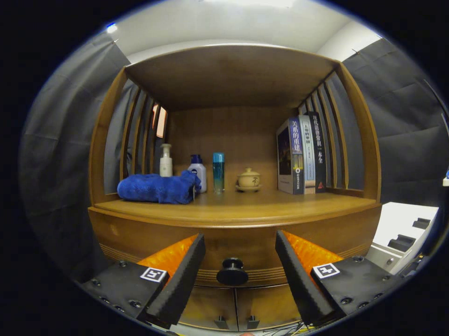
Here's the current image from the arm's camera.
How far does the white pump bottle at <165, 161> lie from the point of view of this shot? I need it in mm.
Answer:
Roughly 507 mm.
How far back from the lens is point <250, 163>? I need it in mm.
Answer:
Roughly 577 mm.
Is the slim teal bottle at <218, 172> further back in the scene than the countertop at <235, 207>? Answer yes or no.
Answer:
Yes.
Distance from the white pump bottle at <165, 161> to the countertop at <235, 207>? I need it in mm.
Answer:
Roughly 342 mm.
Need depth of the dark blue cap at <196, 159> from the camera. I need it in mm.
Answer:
Roughly 514 mm.
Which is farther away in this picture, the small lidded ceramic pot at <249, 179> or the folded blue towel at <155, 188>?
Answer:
The small lidded ceramic pot.
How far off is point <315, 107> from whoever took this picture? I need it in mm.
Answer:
Roughly 401 mm.
